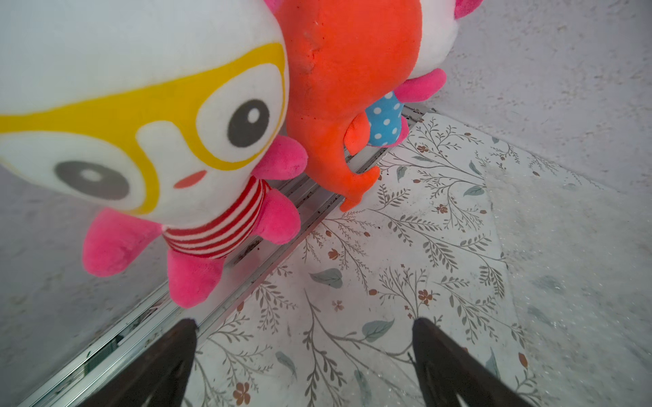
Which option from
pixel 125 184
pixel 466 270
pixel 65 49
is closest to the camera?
pixel 65 49

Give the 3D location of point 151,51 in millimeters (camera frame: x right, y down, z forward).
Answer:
(-48, -43, 69)

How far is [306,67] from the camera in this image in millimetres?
147

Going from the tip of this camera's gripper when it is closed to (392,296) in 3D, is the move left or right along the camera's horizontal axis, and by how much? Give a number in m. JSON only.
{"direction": "right", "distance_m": 0.078}

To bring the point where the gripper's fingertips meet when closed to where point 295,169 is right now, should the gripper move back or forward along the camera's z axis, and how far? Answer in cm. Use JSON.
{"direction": "forward", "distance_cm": 5.1}

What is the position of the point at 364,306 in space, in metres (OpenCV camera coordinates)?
(0.051, 0.092, 0.213)

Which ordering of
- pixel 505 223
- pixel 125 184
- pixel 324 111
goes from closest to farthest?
pixel 125 184
pixel 324 111
pixel 505 223

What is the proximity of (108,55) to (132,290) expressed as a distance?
243 millimetres

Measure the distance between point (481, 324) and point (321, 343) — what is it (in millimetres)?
145

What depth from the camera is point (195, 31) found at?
0.07 m

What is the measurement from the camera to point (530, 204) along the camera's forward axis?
28.1 cm

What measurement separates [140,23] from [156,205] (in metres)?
0.06

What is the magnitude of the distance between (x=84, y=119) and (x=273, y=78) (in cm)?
6.6

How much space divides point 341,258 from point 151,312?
0.19 metres

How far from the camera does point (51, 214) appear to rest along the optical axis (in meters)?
0.17

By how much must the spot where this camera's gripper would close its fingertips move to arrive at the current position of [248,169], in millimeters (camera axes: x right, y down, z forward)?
(-33, -66, 24)

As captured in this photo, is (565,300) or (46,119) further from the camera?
(565,300)

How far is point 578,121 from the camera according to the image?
0.31 m

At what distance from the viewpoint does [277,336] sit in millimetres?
199

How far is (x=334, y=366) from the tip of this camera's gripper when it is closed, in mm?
121

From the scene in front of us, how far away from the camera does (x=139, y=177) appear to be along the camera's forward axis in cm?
8.4

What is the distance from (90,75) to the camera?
6.4cm

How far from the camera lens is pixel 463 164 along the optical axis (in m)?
0.32

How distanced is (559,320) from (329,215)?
230 mm

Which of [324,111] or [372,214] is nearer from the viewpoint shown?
[324,111]

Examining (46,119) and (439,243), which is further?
(439,243)

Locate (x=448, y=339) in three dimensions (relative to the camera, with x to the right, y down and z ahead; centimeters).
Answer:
(4.6, 4.3, 7.6)
